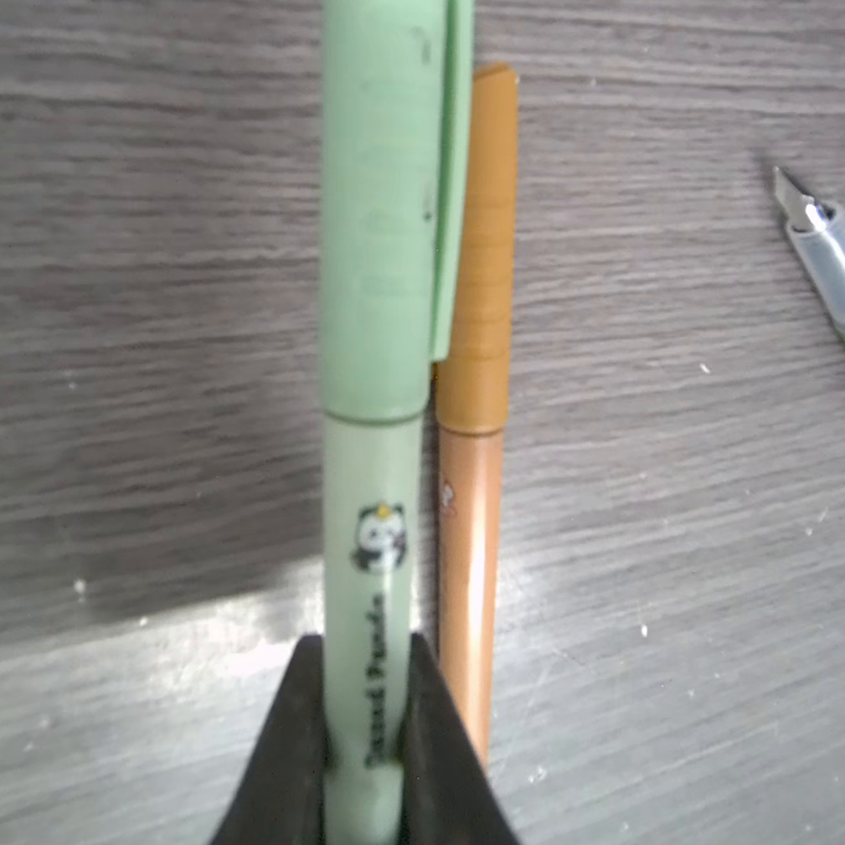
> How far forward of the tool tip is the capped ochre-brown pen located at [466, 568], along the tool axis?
Roughly 1.8 cm
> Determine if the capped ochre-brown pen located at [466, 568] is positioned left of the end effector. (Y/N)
N
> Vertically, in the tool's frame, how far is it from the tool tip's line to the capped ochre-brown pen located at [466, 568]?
Up: 0.3 cm
